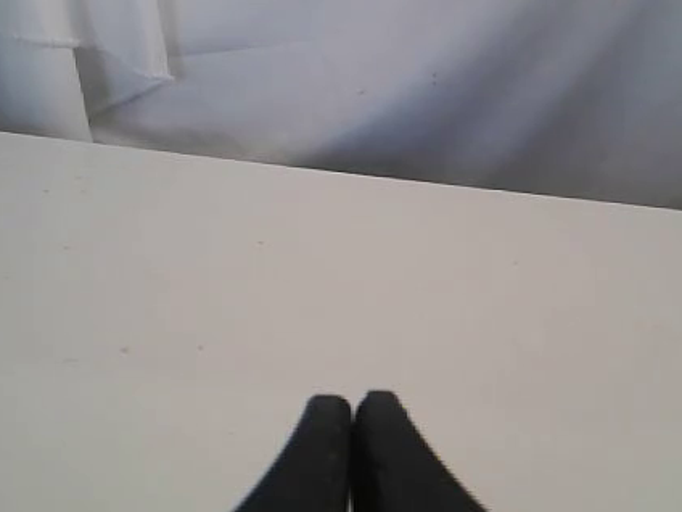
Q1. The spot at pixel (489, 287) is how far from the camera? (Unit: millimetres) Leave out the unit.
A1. 551

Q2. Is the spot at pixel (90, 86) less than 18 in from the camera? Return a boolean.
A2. false

